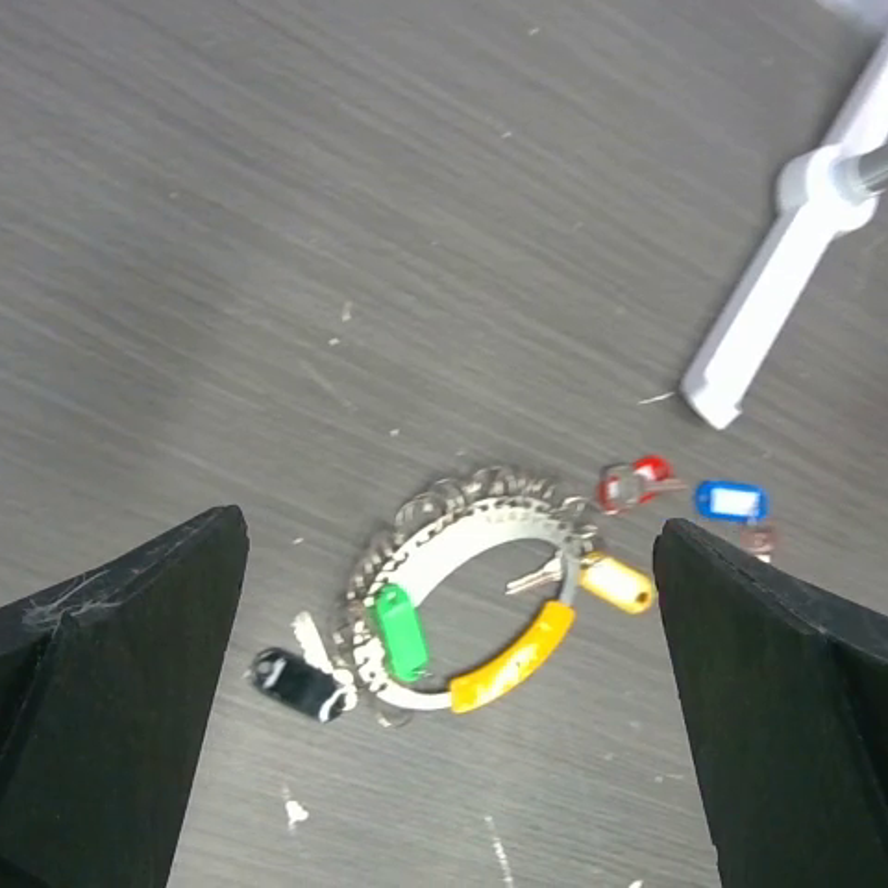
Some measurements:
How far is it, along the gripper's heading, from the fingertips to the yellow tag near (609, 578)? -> about 12 cm
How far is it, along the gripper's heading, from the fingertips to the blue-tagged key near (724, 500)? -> about 17 cm
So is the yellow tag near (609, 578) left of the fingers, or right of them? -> right
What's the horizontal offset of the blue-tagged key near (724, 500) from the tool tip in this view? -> right by 16 cm
